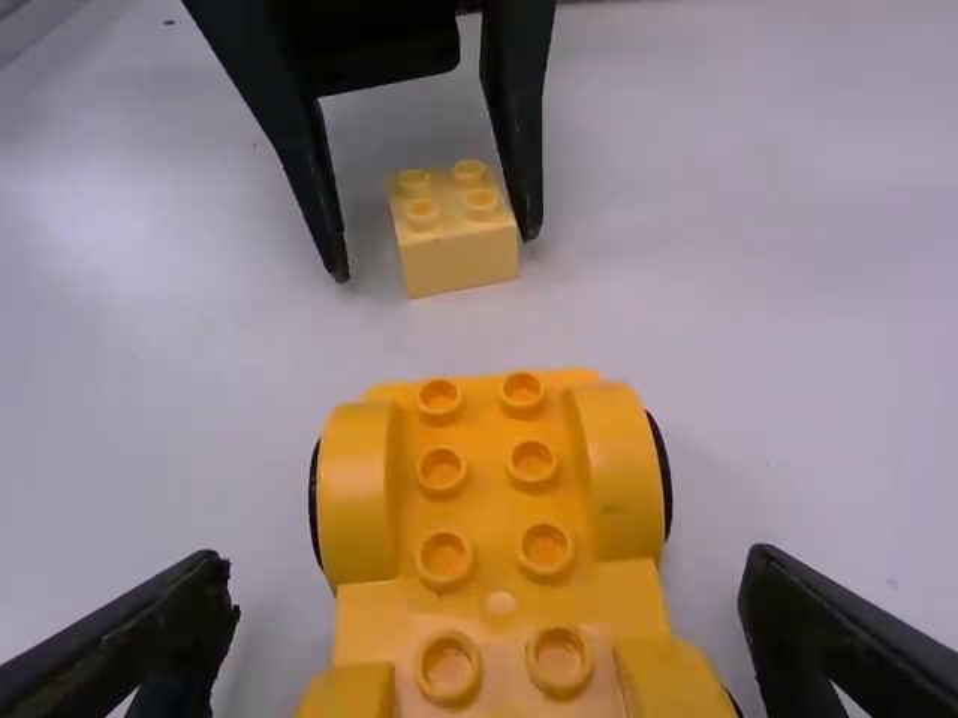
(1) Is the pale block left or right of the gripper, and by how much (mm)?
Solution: left by 8
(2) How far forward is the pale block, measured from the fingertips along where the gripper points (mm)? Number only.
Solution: 85
